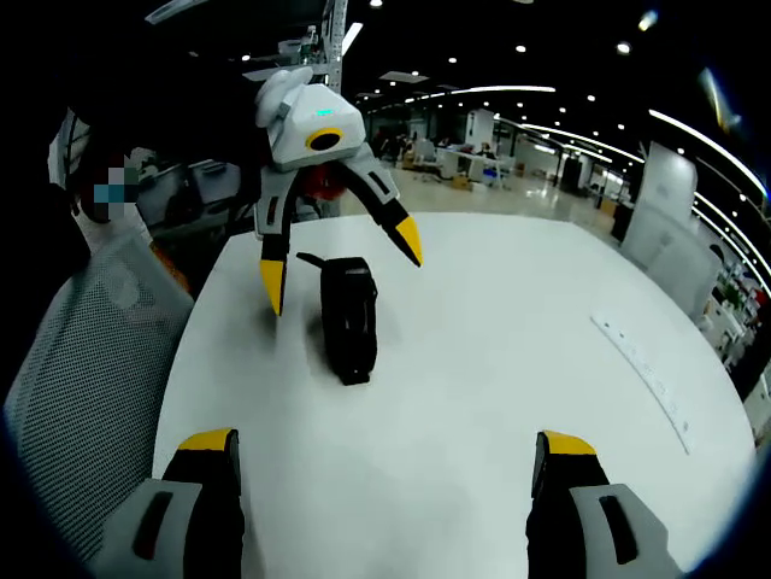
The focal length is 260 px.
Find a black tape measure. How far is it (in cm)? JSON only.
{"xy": [347, 316], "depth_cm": 20.0}
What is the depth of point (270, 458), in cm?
15.1
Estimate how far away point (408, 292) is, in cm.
30.9
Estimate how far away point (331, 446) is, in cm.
16.6
